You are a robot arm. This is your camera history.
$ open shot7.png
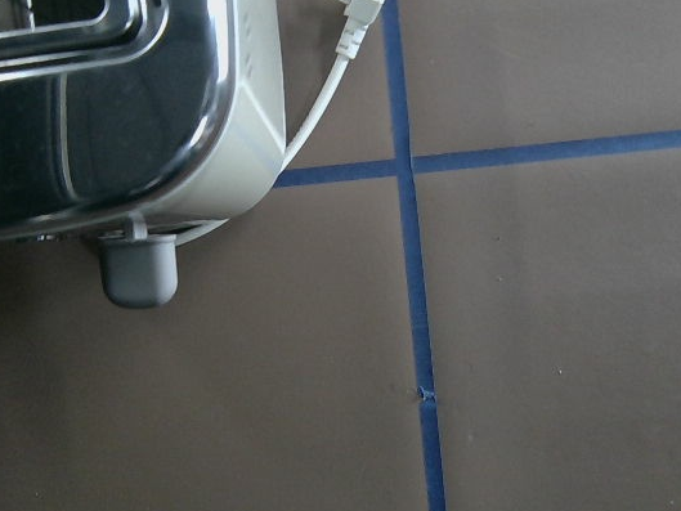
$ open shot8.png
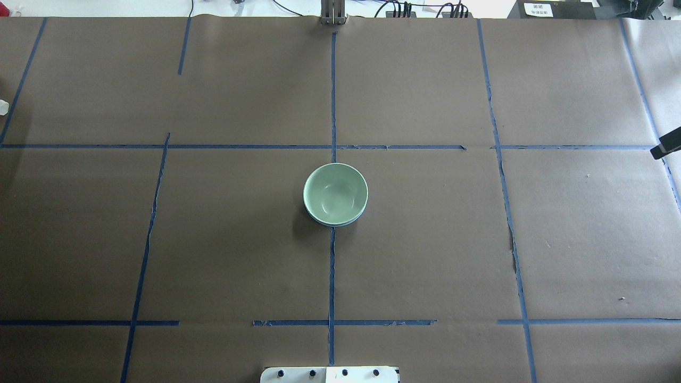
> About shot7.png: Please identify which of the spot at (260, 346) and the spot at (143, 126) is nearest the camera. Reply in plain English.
It's the spot at (143, 126).
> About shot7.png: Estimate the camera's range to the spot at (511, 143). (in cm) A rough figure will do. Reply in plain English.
34 centimetres or so.
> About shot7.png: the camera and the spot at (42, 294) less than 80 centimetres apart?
Yes.
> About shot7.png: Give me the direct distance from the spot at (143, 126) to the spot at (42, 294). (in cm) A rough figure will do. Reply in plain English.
~23 centimetres
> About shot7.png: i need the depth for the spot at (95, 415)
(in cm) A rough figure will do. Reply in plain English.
Roughly 35 centimetres from the viewpoint.
